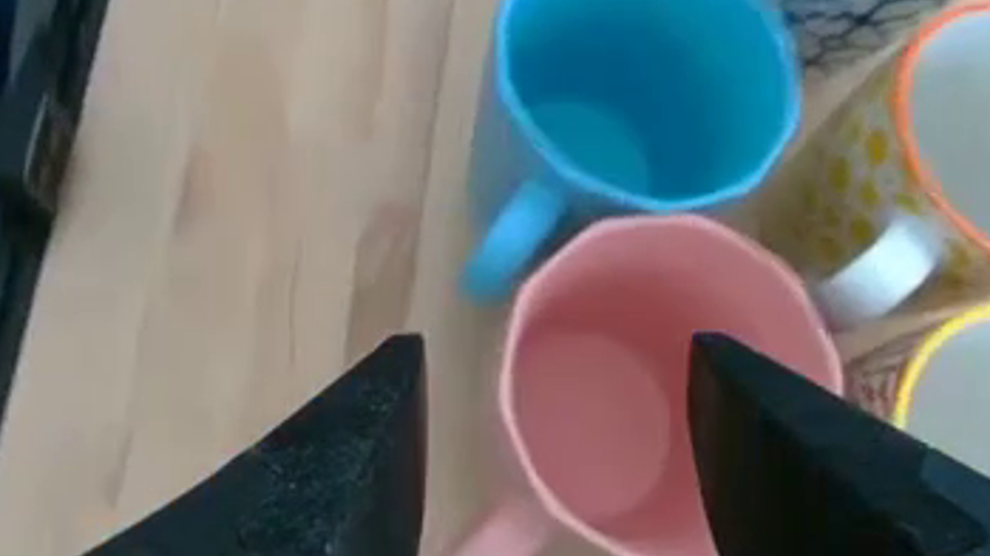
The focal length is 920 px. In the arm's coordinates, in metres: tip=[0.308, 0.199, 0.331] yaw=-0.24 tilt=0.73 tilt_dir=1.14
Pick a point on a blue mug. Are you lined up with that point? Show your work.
Blue mug: at (642, 103)
Where the gripper would land if lowered vertically: (384, 504)
Error right in the image: about 0.076 m
Error up in the image: about 0.128 m
Image right, in the arm's axes = (cos(yaw), sin(yaw)) = (cos(-0.24), sin(-0.24)) = (0.971, -0.238)
Image up, in the arm's axes = (-sin(yaw), cos(yaw)) = (0.238, 0.971)
Move = error right * image right + error up * image up = 0.076 * (0.971, -0.238) + 0.128 * (0.238, 0.971) = (0.104, 0.106) m
Goal = tip + move = (0.308, 0.199) + (0.104, 0.106) = (0.412, 0.305) m
Distance to move = sqrt(0.104^2 + 0.106^2) = 0.148 m
Lined up (within 0.02 m)? 0.148 >= 0.02, so no
